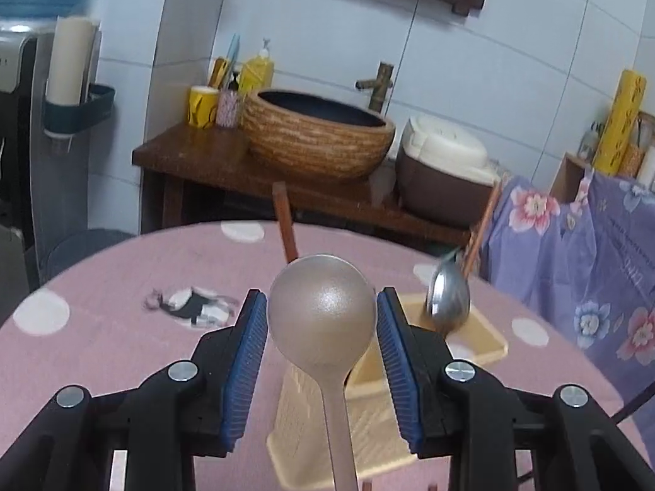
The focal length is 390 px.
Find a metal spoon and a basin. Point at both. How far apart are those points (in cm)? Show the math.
Metal spoon: at (321, 314), depth ≈ 11.9 cm
Basin: at (321, 137), depth ≈ 80.1 cm
Difference across the image ≈ 16.9 cm
Depth difference = 80.1 - 11.9 = 68.2 cm
Straight-line distance = √(difference across the image² + depth difference²) = √(16.9² + 68.2²) = 70.3 cm
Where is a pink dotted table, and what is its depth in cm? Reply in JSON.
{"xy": [101, 345], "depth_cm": 32.1}
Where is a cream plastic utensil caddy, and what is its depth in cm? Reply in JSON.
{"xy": [372, 433], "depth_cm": 22.2}
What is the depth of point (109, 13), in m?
0.729
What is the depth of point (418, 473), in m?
0.277
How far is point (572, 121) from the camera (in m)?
1.169
